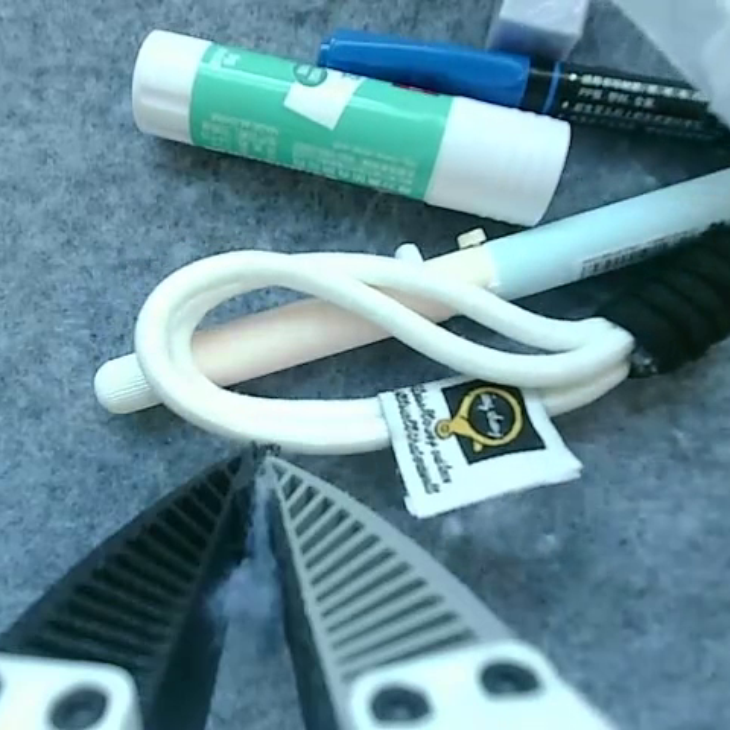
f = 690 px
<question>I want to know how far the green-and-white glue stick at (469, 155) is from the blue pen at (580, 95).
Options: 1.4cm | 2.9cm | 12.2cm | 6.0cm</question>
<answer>2.9cm</answer>
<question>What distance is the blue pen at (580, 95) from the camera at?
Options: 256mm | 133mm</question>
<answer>133mm</answer>
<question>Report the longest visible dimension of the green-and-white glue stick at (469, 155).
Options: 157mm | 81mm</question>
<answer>81mm</answer>
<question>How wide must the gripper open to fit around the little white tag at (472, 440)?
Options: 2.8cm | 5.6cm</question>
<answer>2.8cm</answer>
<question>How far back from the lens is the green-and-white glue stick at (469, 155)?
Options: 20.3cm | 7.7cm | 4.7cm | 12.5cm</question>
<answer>12.5cm</answer>
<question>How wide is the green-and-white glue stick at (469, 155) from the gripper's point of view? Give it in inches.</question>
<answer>0.7in</answer>
